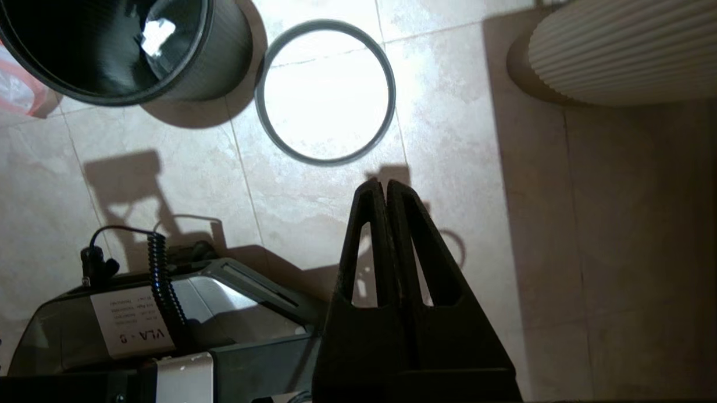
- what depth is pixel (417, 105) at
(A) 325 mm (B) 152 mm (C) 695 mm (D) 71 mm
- C
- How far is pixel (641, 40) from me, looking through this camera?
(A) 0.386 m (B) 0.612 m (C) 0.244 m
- A
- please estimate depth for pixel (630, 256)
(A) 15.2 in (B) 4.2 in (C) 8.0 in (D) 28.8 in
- D
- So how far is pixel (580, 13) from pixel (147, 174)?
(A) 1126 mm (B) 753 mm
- B
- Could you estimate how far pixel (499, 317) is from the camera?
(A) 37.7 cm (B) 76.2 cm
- B
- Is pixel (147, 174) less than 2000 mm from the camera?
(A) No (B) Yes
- B
